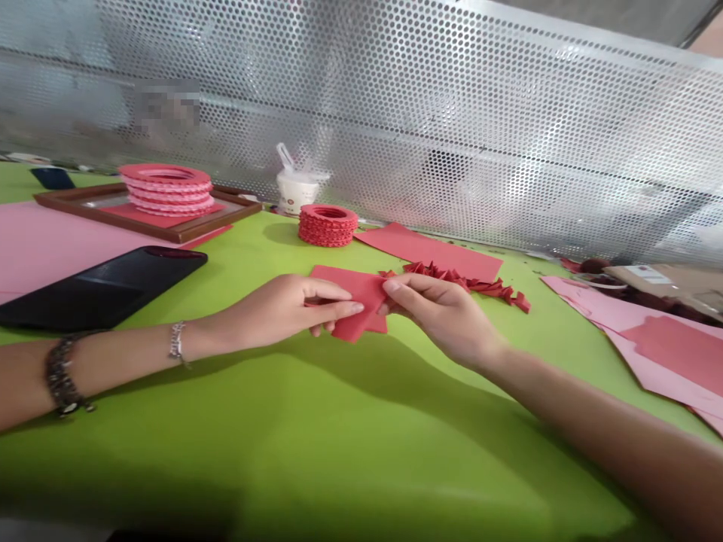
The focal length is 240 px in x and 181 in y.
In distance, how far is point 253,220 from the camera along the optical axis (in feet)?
1.593

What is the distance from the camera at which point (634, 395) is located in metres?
0.250

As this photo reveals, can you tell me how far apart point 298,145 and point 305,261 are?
4.541 feet

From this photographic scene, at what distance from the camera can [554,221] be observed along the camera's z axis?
1041mm

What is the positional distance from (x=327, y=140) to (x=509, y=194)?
1.099 m

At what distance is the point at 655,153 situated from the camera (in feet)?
5.152

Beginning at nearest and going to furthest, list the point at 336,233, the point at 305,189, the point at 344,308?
the point at 344,308, the point at 336,233, the point at 305,189

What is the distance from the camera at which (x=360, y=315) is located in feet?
0.649

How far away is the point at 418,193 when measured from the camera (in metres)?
1.312

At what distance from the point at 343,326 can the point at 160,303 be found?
18.2 centimetres

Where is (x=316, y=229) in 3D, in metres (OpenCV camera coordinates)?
(-0.079, -0.096, 0.416)

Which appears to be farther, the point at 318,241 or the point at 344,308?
the point at 318,241

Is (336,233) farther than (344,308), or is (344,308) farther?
(336,233)

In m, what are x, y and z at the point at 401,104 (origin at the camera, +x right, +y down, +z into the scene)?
(0.211, -1.174, 1.272)

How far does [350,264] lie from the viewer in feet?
1.306

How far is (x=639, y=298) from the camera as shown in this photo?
509 millimetres

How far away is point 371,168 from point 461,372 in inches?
63.91

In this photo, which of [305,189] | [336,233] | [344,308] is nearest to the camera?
[344,308]

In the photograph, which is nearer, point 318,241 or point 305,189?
point 318,241

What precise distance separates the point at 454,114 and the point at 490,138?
0.967 ft

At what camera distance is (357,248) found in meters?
0.467

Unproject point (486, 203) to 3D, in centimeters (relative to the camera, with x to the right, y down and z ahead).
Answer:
(63.0, -45.2, 122.5)

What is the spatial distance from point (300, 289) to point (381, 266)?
10.16 inches
